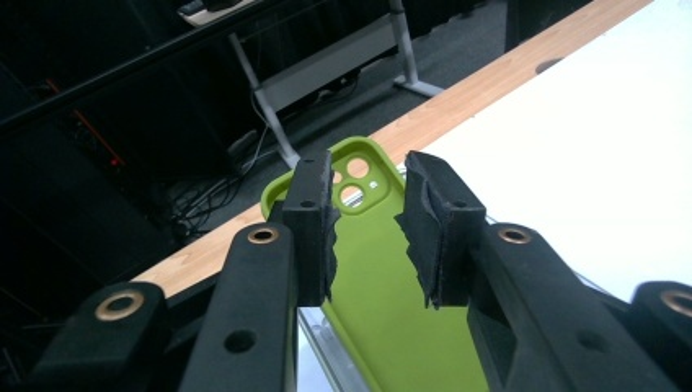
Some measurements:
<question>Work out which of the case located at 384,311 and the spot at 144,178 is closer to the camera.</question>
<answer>the case located at 384,311</answer>
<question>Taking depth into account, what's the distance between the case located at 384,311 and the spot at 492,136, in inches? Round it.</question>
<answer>9 inches</answer>
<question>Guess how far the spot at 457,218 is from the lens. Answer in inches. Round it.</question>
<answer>3 inches</answer>
